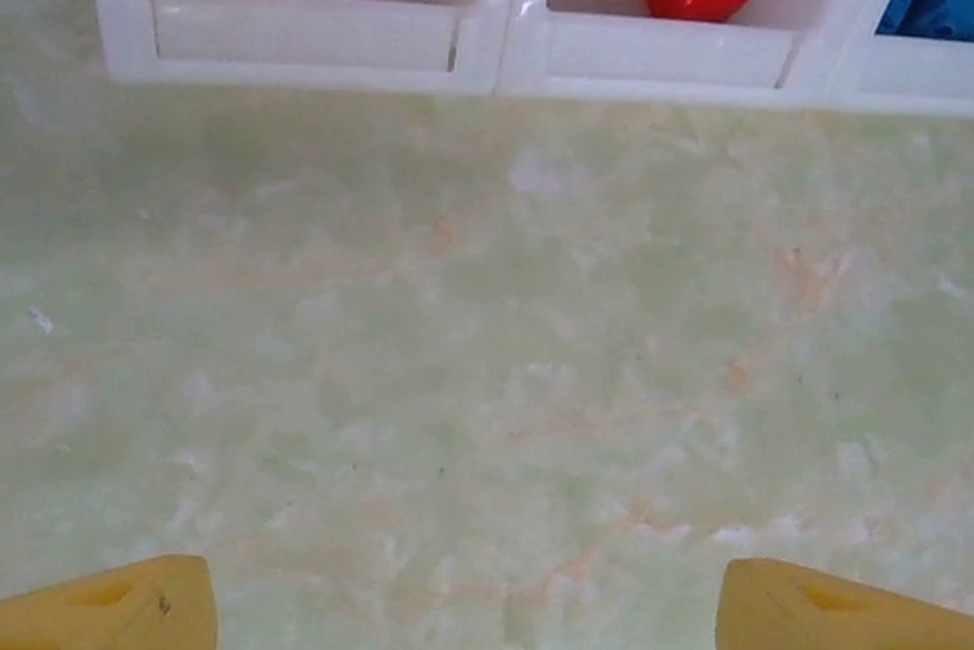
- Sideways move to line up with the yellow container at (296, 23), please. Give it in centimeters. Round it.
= left: 5
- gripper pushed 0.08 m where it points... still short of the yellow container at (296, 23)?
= Yes
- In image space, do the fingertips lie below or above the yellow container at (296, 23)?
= Below
